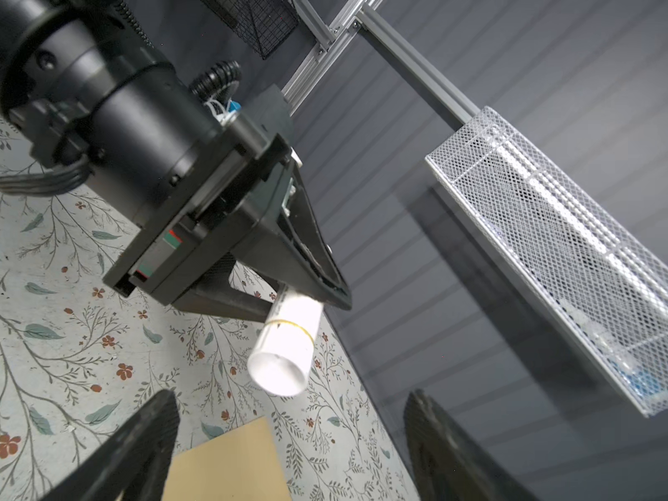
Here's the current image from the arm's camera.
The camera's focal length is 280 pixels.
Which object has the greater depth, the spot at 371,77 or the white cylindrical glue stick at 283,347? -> The spot at 371,77
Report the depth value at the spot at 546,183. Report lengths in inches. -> 16.5 inches
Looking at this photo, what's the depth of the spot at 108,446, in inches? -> 2.3 inches
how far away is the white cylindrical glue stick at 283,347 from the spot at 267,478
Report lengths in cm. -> 32.4 centimetres
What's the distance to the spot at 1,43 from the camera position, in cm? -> 6.7 centimetres
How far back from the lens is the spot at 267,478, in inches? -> 13.2 inches
